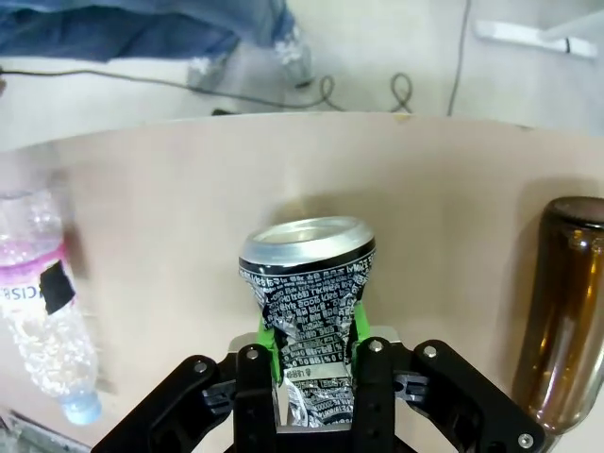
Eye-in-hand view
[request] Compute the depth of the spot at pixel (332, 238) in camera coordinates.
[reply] 5 inches
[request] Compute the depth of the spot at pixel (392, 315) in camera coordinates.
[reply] 6 inches
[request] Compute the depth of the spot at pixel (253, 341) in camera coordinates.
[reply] 5 inches
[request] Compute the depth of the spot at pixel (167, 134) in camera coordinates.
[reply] 6 inches
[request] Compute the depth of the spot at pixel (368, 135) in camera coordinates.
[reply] 5 inches
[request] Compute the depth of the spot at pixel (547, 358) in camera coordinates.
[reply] 5 inches
